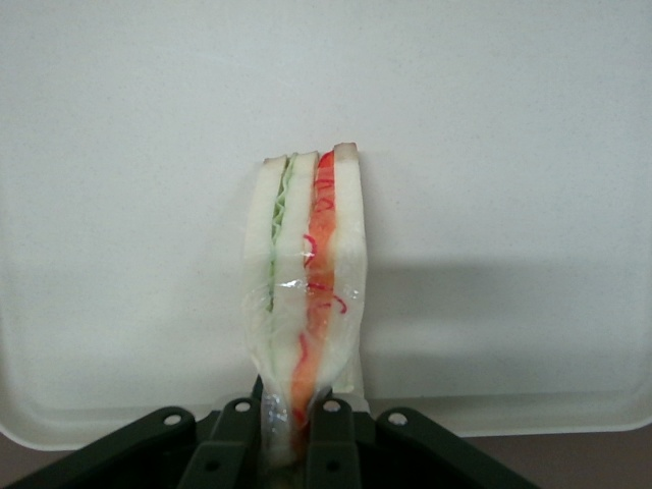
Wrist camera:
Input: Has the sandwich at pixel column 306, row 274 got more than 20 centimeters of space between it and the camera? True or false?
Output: false
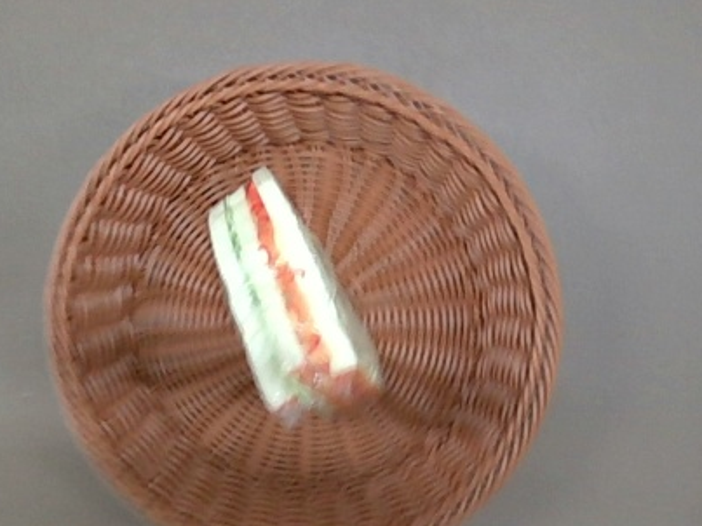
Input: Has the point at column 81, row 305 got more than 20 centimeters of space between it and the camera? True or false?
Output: true
